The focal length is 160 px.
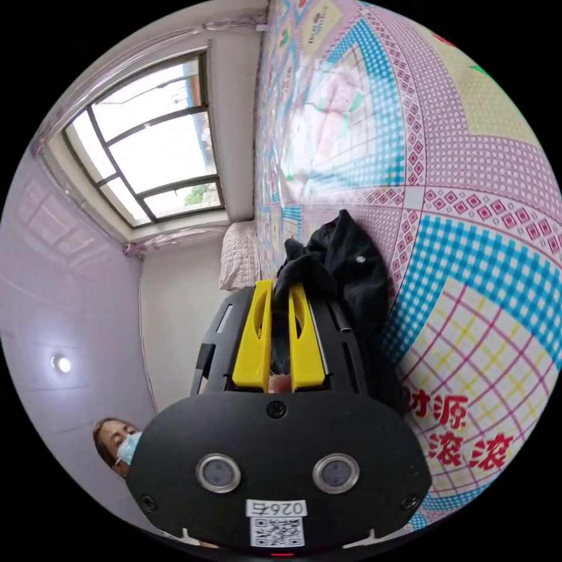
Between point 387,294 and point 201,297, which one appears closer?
point 387,294

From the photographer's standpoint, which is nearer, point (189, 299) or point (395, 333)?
point (395, 333)

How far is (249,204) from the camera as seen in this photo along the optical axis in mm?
2280

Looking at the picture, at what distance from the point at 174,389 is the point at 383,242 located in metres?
3.953

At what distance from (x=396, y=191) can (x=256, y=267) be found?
232.9 cm

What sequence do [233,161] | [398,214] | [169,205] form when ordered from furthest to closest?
[169,205], [233,161], [398,214]

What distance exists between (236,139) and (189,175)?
94.6 centimetres

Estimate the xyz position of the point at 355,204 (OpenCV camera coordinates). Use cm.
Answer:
(12.4, -13.3, 24.0)

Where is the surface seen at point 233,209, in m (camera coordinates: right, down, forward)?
(-0.708, -1.144, 2.323)

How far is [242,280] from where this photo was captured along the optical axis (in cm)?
239.4

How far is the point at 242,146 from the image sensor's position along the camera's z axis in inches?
54.93

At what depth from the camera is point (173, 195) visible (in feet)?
6.666

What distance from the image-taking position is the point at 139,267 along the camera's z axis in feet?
8.546

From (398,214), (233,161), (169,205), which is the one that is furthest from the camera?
(169,205)

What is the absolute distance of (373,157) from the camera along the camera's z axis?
0.558 ft

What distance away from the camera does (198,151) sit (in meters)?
1.502

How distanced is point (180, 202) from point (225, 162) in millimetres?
1222

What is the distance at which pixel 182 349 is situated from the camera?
8.694ft

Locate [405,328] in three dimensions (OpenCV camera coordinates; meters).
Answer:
(0.159, 0.054, 0.169)

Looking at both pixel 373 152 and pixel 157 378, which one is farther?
pixel 157 378

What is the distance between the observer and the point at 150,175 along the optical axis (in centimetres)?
154.7

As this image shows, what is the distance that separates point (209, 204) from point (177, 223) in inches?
26.83

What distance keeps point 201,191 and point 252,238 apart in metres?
1.120
